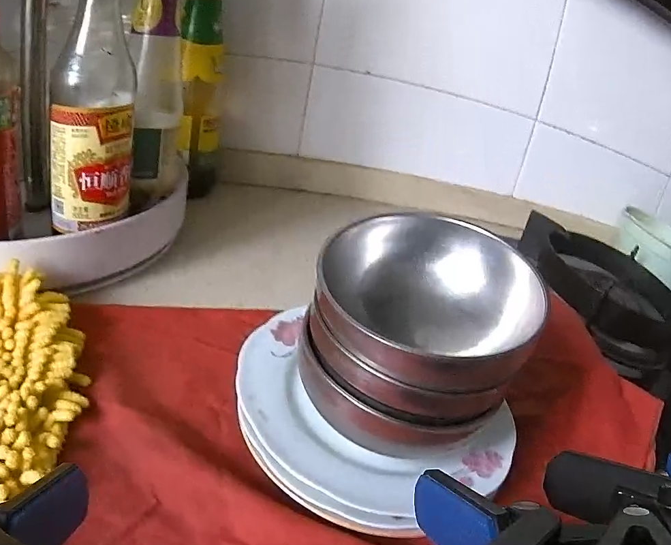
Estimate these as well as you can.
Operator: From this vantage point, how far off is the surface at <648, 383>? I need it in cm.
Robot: 41.5 cm.
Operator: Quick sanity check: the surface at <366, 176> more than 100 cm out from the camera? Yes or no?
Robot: No.
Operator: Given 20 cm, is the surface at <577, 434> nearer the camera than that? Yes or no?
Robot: No.
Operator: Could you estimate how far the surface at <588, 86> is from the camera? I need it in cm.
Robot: 55.7 cm.
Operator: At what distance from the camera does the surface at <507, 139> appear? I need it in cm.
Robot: 57.9 cm.
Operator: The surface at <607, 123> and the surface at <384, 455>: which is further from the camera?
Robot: The surface at <607, 123>.
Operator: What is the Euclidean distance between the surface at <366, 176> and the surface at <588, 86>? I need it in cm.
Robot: 31.7 cm.
